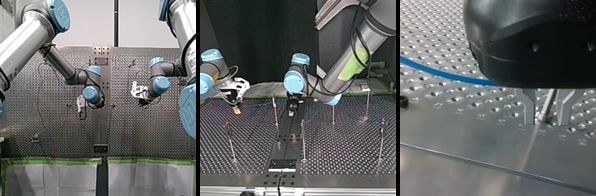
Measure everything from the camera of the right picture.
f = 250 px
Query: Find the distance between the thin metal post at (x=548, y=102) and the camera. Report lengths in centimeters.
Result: Somewhere near 23.7 centimeters.
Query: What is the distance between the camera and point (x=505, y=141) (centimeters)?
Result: I'd say 21.3 centimeters.
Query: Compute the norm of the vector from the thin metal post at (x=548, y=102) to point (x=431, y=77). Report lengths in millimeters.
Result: It's about 125 millimeters.
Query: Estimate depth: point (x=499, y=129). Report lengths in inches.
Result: 8.8 inches from the camera.
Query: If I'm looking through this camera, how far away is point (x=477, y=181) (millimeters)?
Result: It's about 177 millimeters away.
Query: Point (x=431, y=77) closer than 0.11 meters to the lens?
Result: no
